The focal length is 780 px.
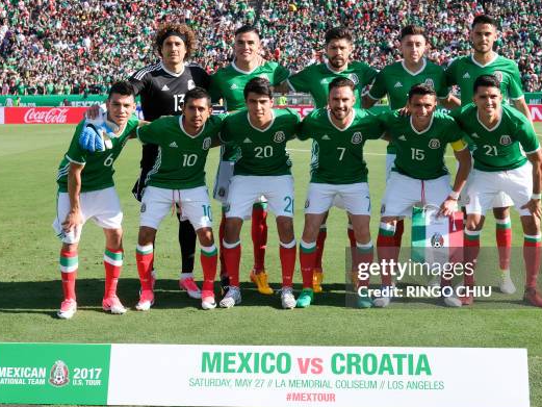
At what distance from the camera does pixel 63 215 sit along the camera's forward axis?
7.10 meters

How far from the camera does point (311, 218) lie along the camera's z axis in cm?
747

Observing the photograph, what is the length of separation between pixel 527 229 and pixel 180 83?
3.69 metres

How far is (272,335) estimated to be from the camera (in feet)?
20.9

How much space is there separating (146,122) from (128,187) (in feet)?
28.0

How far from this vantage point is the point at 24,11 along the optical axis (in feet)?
147

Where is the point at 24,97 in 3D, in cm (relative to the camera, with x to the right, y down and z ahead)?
(-1203, -518, 3843)

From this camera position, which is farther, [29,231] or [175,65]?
[29,231]

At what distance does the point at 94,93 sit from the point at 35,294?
3197cm

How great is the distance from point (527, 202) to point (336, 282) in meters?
2.15

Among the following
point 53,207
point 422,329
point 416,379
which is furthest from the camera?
point 53,207

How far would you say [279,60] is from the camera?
134ft

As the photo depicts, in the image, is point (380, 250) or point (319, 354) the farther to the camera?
point (380, 250)

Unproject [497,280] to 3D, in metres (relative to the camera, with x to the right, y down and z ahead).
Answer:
(2.32, 0.79, 7.96)

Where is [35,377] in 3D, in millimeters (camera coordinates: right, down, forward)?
(-1438, 1063, 4813)

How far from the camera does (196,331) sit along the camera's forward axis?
21.5 feet

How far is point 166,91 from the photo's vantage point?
7.78 m

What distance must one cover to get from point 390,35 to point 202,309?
36971 millimetres

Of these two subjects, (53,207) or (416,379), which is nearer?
(416,379)

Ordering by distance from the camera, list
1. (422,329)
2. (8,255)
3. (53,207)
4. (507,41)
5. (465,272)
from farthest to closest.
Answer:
(507,41)
(53,207)
(8,255)
(465,272)
(422,329)

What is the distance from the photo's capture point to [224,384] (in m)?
4.80

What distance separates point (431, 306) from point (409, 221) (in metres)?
4.39

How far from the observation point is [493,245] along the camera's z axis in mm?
10002
